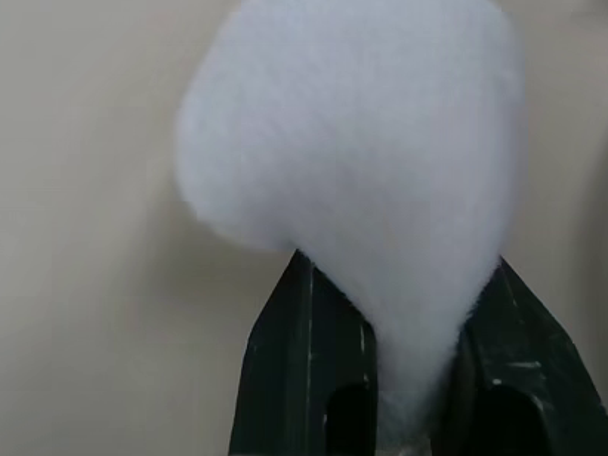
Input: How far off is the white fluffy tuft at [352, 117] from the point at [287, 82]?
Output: 0.9 cm.
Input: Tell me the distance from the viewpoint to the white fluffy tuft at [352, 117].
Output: 6.3 cm.
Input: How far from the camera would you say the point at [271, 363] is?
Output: 6.2 cm.
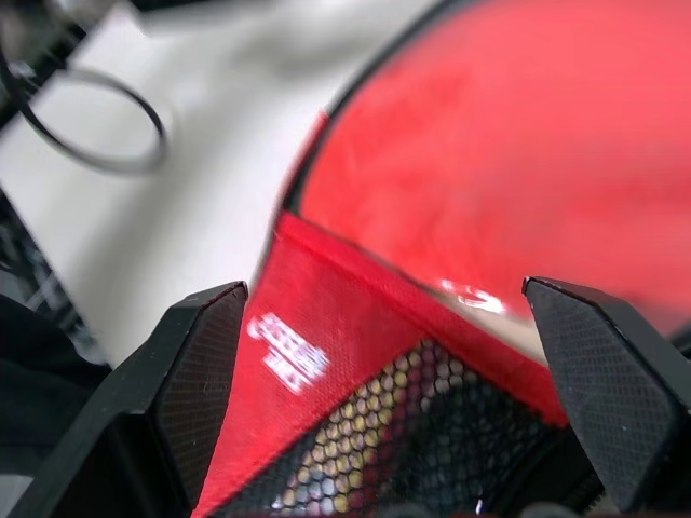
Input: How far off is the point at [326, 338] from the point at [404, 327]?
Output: 2.7 cm.
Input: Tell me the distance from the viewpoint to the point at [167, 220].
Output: 26.6 cm.
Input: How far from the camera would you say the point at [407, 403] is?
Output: 12.6 cm.
